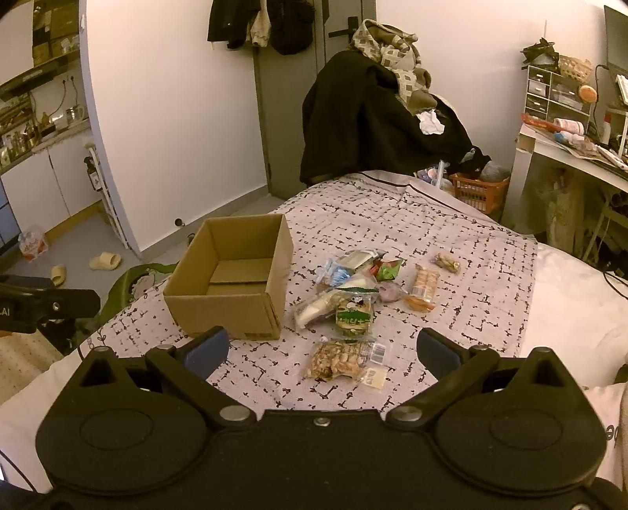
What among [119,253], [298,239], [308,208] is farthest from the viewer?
[119,253]

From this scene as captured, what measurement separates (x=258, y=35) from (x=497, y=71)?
1052mm

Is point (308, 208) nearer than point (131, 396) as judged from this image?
No

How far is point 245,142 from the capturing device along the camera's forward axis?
159.0 cm

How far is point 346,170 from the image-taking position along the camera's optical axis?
798 mm

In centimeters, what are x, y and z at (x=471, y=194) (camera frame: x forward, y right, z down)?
(65.2, 37.1, -15.9)

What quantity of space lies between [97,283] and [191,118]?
99.2 cm

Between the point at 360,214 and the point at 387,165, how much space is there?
0.18 metres

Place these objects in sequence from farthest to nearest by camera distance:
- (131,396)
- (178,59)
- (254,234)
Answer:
1. (178,59)
2. (254,234)
3. (131,396)

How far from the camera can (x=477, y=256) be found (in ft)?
1.66

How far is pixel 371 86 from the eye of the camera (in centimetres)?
63.6

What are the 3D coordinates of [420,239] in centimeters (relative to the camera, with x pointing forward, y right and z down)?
(56.5, 19.7, -3.8)

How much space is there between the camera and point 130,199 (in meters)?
1.18

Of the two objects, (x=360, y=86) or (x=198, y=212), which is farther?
(x=198, y=212)

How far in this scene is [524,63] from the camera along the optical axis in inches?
24.41

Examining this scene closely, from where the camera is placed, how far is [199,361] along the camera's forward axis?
98 millimetres

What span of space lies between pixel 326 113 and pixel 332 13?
2.474 ft

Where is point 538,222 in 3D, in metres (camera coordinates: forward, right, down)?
(0.796, 0.739, -0.122)

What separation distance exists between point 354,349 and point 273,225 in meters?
0.27

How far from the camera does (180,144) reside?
1279 millimetres

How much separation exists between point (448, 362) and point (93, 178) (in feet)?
5.82

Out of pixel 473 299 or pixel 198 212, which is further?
pixel 198 212

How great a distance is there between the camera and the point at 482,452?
0.130ft
